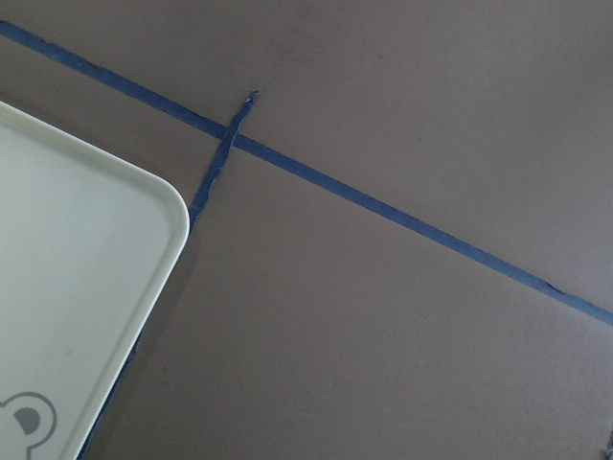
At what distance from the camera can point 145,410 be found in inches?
11.70

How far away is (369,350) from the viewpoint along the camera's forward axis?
33.6cm

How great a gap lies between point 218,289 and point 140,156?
106 mm

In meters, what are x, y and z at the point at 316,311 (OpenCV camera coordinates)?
(0.007, 0.058, 0.328)

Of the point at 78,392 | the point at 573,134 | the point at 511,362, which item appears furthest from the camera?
the point at 573,134

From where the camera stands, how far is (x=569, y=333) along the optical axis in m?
0.38

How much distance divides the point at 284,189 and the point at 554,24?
28.7 centimetres

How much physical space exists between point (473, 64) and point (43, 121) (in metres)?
0.33

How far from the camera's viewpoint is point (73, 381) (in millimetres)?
285

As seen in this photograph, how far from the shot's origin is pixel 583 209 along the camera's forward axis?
0.39 metres

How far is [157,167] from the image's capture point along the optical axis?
30.7 centimetres

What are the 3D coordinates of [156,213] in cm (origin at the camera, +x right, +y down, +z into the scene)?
(-10.2, -1.3, 30.2)

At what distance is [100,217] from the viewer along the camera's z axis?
0.964 feet

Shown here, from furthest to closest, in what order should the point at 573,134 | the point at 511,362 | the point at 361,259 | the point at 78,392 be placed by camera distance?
the point at 573,134 → the point at 511,362 → the point at 361,259 → the point at 78,392

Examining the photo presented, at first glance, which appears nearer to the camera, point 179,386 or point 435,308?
point 179,386

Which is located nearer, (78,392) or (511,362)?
(78,392)

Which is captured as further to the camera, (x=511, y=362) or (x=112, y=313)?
(x=511, y=362)

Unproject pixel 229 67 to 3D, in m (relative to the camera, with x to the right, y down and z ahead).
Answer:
(-0.056, -0.119, 0.323)

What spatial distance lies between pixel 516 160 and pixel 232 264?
0.25 metres

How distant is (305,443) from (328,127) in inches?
9.15

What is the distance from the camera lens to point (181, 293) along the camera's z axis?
306 mm

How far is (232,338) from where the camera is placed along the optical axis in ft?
1.03

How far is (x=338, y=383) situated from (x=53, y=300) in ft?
0.67
